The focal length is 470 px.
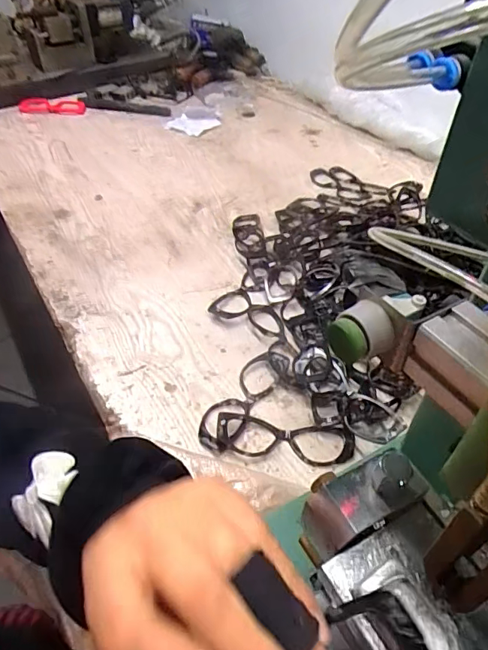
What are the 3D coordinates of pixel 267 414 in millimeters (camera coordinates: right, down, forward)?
(27, 101, 533)

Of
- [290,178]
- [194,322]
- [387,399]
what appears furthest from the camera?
[290,178]

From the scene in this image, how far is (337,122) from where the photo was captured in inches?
42.50

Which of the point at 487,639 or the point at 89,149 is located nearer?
the point at 487,639

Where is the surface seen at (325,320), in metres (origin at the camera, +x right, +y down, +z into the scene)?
(0.107, -0.006, 0.618)

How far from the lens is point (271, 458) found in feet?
1.629

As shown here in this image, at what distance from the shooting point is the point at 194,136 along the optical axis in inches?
39.46

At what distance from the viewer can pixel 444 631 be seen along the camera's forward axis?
0.724 ft

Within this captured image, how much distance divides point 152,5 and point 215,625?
4.159 ft

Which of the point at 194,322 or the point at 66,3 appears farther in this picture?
the point at 66,3

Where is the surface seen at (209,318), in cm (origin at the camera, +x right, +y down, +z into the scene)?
(-4.6, -0.9, 63.3)

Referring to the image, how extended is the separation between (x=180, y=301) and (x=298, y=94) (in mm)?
756

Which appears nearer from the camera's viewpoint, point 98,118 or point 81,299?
point 81,299

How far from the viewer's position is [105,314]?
62.5 cm

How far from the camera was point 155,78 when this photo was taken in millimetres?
1093

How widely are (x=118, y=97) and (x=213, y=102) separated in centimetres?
21.2

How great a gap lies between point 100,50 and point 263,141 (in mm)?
427

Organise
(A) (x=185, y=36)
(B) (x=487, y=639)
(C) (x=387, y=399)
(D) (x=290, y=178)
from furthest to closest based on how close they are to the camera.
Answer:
(A) (x=185, y=36)
(D) (x=290, y=178)
(C) (x=387, y=399)
(B) (x=487, y=639)

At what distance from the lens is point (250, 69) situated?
115.0 centimetres

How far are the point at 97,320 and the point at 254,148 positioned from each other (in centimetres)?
55.6

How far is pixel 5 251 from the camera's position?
4.996 ft

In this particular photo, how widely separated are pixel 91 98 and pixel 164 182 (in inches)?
13.72

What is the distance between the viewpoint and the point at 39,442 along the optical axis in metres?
0.321
